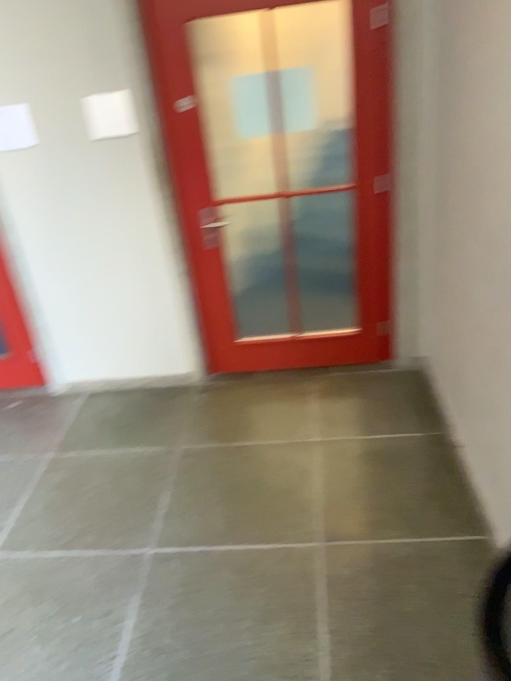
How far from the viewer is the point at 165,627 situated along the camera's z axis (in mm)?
2098

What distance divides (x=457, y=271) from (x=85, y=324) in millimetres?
2175

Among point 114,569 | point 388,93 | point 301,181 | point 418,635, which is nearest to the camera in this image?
point 418,635

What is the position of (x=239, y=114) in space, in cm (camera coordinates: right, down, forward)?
(-9, -115, 292)

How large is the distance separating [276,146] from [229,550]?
201cm

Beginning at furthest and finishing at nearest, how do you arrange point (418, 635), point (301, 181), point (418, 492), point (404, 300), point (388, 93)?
1. point (404, 300)
2. point (301, 181)
3. point (388, 93)
4. point (418, 492)
5. point (418, 635)

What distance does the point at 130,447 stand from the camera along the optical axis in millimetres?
3074

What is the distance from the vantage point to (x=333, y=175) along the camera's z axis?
3.06 meters

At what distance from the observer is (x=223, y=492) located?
8.81ft

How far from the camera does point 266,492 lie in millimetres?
2654

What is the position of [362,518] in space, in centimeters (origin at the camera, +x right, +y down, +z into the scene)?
(45, 77, 243)

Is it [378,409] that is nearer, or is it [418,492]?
[418,492]

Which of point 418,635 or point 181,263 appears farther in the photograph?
point 181,263

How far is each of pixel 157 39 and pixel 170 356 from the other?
1756 mm

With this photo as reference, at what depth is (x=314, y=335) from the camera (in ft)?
11.5

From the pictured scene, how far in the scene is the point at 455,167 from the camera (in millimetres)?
2428

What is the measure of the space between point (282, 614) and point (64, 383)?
86.4 inches

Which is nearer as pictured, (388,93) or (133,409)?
(388,93)

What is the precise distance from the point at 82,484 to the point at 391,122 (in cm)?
240

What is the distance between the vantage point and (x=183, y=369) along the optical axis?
359 cm

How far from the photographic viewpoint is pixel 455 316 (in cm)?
260

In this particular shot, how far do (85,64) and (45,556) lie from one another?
231cm

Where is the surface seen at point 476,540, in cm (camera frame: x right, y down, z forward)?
(88, 81, 227)
